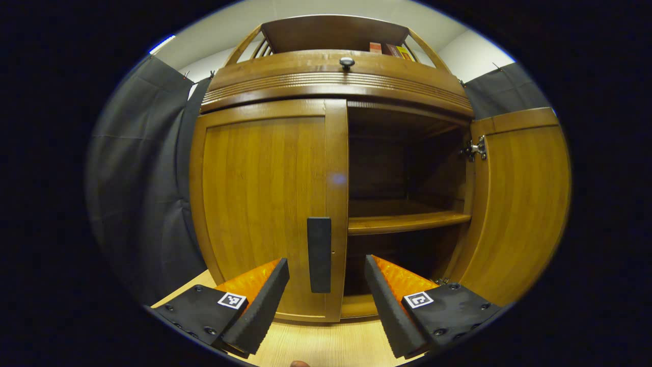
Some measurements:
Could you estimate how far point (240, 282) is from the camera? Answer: 88mm.
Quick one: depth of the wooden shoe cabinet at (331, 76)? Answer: 216mm.
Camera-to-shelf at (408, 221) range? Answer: 267mm.
